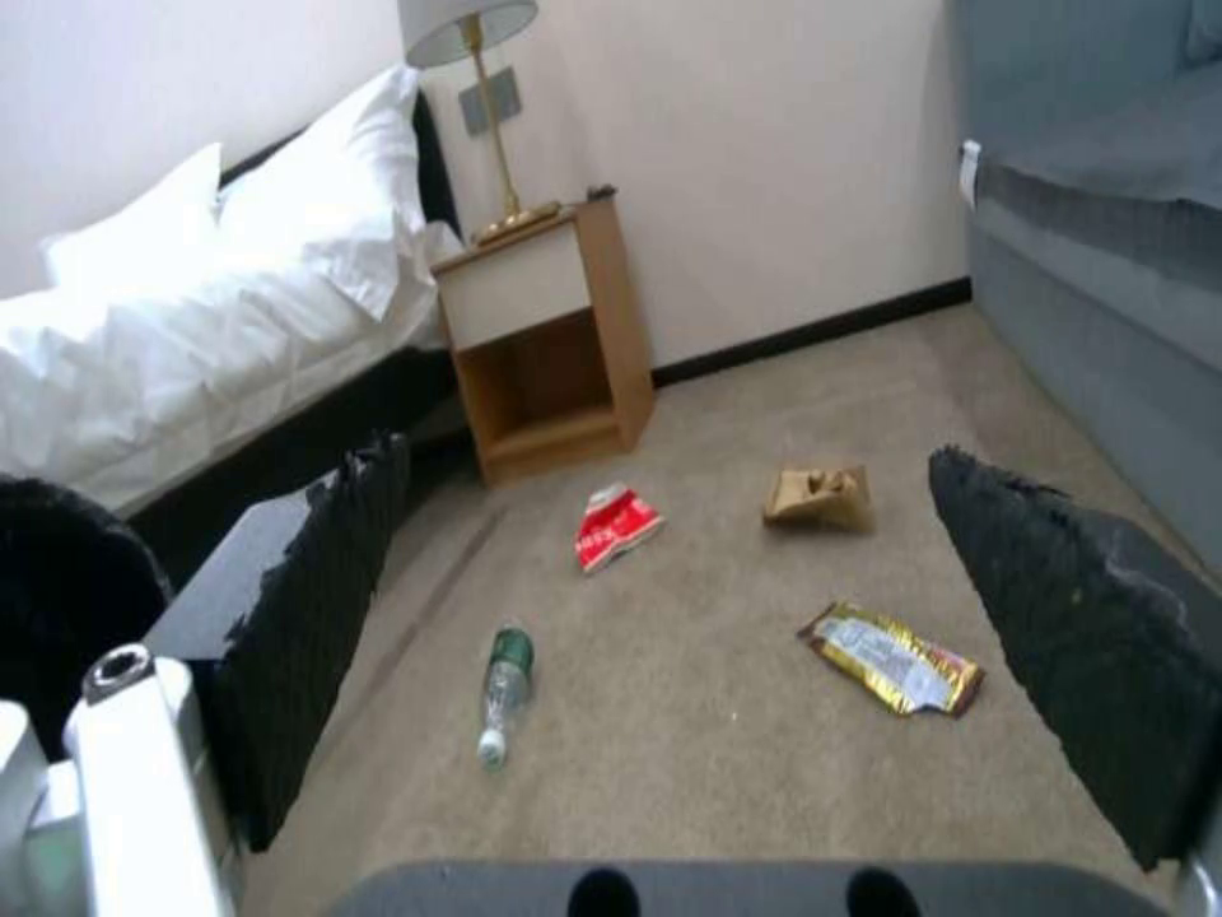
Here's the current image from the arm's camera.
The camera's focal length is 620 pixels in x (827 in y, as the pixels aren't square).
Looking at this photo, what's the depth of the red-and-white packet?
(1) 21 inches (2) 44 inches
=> 2
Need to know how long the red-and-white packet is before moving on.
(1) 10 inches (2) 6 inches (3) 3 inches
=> 2
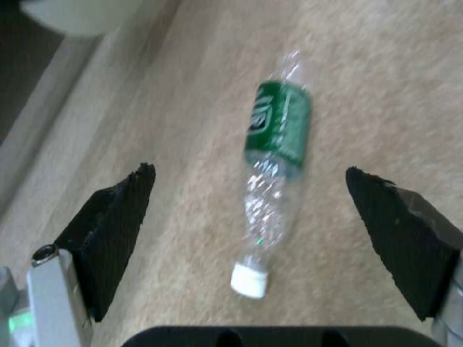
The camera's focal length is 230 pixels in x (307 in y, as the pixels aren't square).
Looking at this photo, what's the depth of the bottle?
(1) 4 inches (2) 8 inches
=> 2
